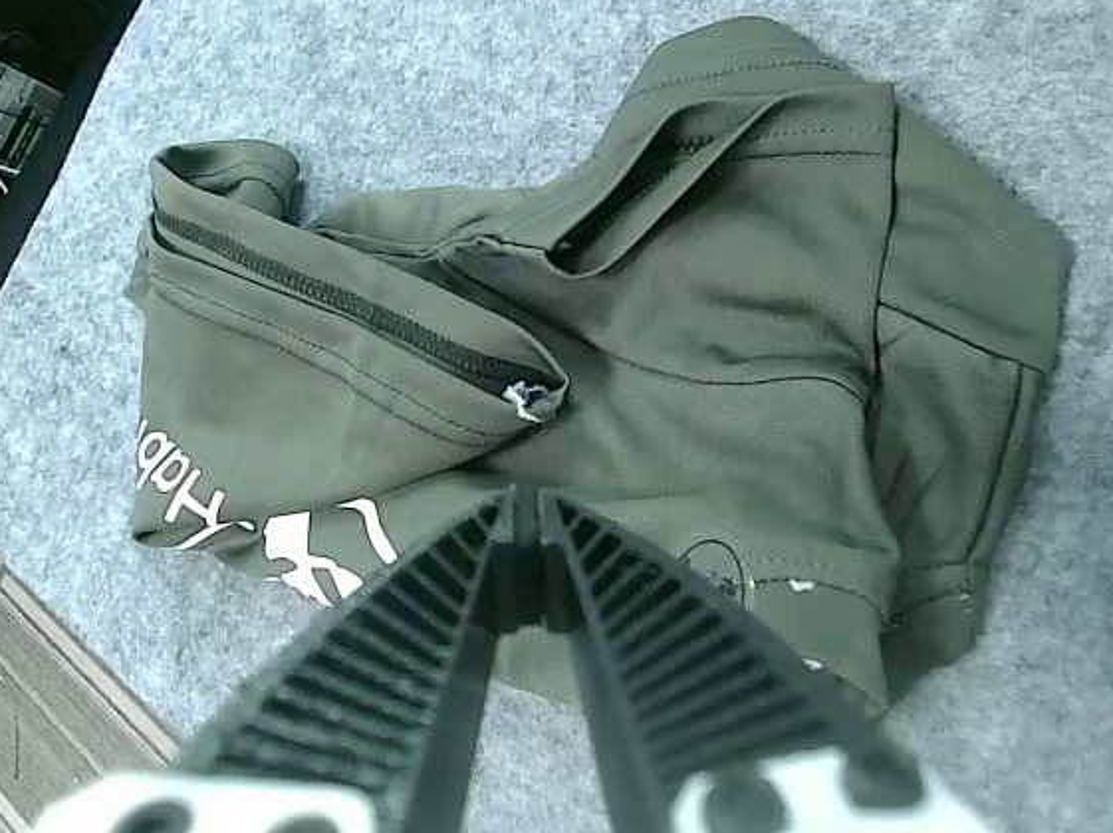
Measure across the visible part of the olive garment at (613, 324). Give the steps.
Actual size ≈ 26.1 cm
Edges: (142, 236), (1033, 403)
Size in the image = sqrt((1033 - 142)^2 + (403 - 236)^2) = 907 px
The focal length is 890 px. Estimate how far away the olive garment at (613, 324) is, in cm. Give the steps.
Distance = focal length * actual size / size in the image = 890 * 26.1 / 907 = 25.6 cm
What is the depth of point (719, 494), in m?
0.219
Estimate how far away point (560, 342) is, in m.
0.259
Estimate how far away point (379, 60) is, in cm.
31.5
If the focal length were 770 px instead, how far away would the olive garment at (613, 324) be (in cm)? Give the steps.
Distance = focal length * actual size / size in the image = 770 * 26.1 / 907 = 22.2 cm
